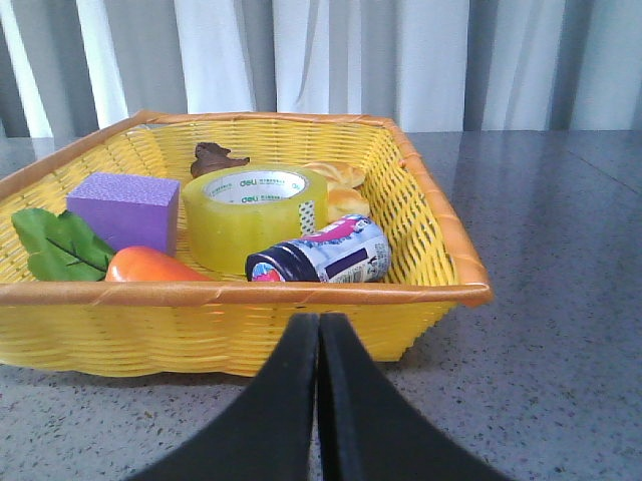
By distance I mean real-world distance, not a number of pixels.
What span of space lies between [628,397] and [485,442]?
8.6 centimetres

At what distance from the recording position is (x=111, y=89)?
716 millimetres

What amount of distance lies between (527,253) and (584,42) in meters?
0.480

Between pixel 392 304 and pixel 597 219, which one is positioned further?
pixel 597 219

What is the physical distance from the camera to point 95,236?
0.306 m

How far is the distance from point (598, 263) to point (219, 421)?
0.384m

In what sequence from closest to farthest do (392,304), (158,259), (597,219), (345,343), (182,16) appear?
(345,343), (392,304), (158,259), (597,219), (182,16)

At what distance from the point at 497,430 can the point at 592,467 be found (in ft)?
0.134

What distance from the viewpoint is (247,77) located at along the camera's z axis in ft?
2.312

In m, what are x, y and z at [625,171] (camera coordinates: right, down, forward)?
(0.352, -0.065, 0.570)

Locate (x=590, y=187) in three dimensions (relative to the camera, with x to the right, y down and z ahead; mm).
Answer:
(286, -43, 524)

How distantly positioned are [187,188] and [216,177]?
0.035m

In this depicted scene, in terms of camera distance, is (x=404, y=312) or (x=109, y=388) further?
(x=109, y=388)

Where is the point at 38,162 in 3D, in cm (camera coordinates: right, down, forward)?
(-20.3, -4.8, 36.2)

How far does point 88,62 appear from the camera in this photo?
0.709 meters

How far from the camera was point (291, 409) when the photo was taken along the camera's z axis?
0.073m

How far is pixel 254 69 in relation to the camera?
2.341 ft

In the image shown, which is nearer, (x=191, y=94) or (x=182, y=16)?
(x=182, y=16)

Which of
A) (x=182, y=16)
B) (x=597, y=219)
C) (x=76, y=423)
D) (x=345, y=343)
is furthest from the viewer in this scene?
(x=182, y=16)

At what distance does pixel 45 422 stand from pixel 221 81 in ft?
1.831

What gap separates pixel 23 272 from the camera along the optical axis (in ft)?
1.005

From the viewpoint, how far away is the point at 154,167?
0.519 metres

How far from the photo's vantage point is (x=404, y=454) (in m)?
0.061
